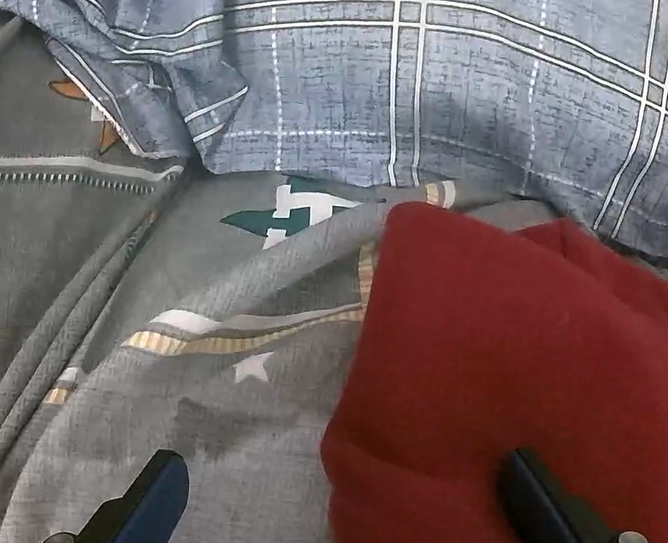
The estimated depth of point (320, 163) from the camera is 10.9 inches.
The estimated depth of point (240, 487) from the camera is 4.9 inches.
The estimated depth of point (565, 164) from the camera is 9.4 inches.
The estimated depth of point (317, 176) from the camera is 11.0 inches.
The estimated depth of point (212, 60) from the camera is 9.4 inches.
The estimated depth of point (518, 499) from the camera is 3.5 inches.
